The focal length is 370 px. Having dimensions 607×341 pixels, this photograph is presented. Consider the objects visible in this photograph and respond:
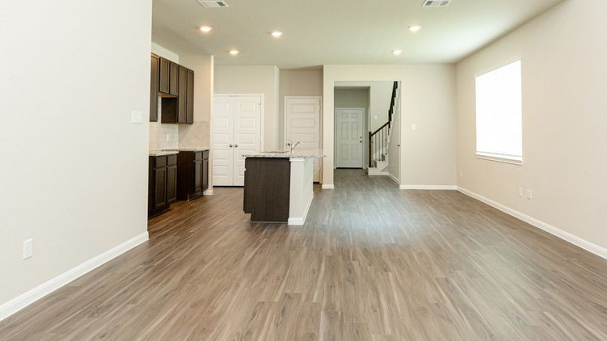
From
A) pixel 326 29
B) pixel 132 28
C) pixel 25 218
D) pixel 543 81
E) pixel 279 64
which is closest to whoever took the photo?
pixel 25 218

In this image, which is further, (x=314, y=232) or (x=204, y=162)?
(x=204, y=162)

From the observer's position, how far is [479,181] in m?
6.65

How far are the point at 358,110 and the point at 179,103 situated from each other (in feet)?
26.7

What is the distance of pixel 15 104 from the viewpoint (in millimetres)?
2354

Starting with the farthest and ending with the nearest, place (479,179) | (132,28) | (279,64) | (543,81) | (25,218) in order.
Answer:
(279,64) → (479,179) → (543,81) → (132,28) → (25,218)

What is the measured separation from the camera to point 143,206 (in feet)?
13.1

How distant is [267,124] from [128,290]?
6232mm

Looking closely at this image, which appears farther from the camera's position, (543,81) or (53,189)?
(543,81)

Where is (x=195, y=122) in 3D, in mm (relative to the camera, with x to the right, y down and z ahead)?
(-2123, -953, 7549)

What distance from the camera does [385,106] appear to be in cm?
1280

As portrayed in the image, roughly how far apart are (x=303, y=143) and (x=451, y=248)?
5.99m

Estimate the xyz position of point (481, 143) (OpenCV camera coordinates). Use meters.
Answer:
(3.26, -0.50, 6.68)

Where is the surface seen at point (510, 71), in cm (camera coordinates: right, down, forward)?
(311, -149, 547)

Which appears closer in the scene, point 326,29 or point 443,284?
point 443,284

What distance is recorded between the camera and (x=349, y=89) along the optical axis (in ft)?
44.4

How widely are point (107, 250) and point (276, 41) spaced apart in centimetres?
425

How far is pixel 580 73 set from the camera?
368 cm

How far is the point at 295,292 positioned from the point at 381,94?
11.0 meters

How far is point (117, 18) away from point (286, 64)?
510 cm

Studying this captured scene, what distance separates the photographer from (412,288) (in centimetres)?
265

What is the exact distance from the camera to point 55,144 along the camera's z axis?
106 inches

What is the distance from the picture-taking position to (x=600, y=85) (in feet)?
11.1
